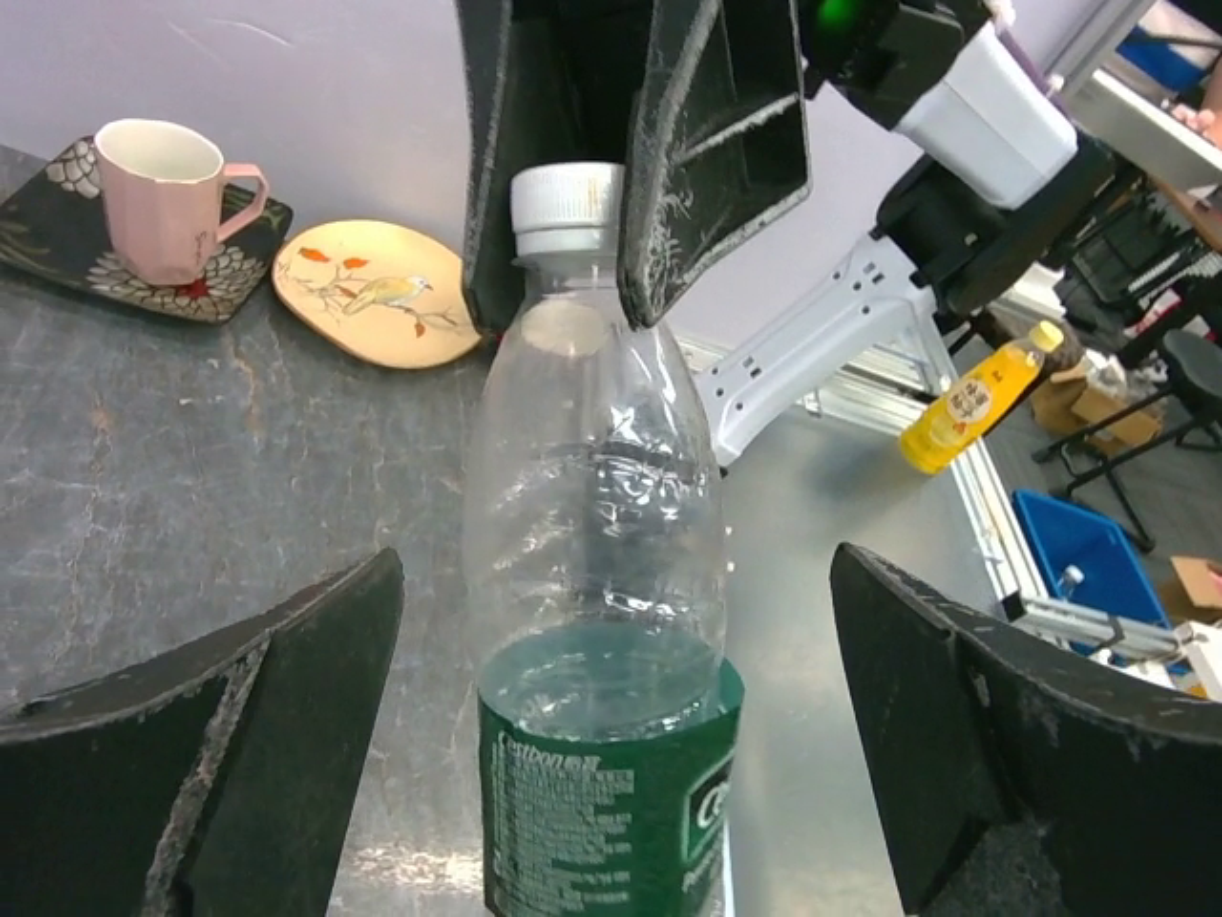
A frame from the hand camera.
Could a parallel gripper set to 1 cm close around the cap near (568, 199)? no
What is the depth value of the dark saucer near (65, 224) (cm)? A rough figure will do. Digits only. 62
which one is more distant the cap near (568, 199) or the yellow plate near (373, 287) yellow plate
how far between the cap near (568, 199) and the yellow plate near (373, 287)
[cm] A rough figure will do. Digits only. 64
